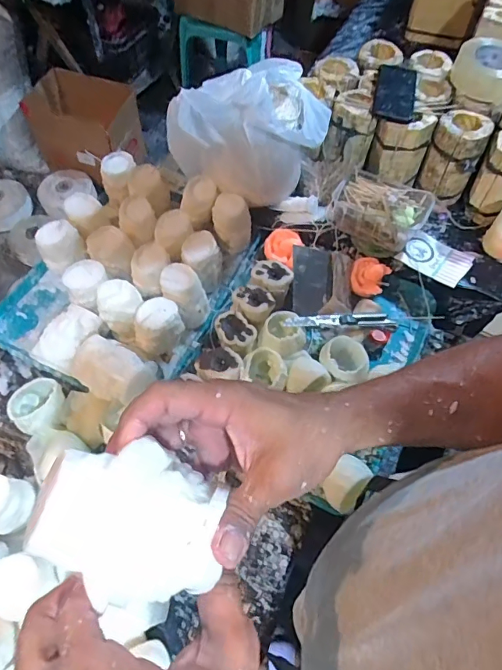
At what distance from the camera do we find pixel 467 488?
0.28m

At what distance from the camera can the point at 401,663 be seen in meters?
0.24

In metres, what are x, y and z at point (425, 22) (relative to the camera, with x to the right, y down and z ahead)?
(0.534, -0.957, 1.360)

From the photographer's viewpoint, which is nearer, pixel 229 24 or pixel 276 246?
pixel 276 246

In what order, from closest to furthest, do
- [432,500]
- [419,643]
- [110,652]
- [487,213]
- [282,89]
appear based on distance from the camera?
1. [110,652]
2. [419,643]
3. [432,500]
4. [282,89]
5. [487,213]

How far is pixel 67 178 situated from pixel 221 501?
182.5 cm

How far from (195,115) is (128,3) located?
153.3 centimetres

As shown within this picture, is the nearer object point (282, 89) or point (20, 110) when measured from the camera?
point (282, 89)

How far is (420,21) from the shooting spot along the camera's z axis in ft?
4.49

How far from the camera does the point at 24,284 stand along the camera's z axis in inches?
32.76

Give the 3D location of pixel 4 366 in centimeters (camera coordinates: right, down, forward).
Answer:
(-41.1, 5.2, 76.7)

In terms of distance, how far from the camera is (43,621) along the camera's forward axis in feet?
0.75

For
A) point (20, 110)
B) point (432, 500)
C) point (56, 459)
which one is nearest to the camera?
point (432, 500)

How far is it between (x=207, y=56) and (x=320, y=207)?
171.5cm

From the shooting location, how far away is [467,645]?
0.700ft

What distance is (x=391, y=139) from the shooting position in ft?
2.67

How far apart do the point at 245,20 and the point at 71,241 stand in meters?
1.48

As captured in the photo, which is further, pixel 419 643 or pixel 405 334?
pixel 405 334

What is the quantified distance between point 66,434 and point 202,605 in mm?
479

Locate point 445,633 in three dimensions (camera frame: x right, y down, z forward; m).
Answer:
(0.096, 0.148, 0.226)

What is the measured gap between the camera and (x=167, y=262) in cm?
77.5

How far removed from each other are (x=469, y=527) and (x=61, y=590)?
0.22m

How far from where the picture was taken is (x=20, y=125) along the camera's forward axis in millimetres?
1711
